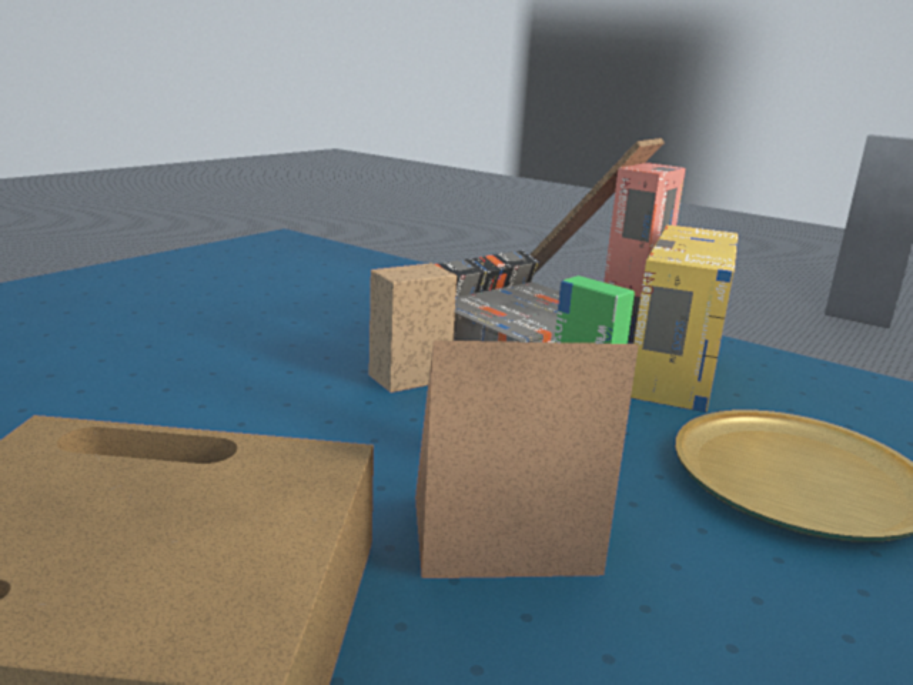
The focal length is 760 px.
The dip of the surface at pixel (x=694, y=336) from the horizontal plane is 90°.
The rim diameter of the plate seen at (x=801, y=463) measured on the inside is 14.2 centimeters.
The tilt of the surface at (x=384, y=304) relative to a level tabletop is 90°.
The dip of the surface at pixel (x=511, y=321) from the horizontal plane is 0°.
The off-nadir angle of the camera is 69°.
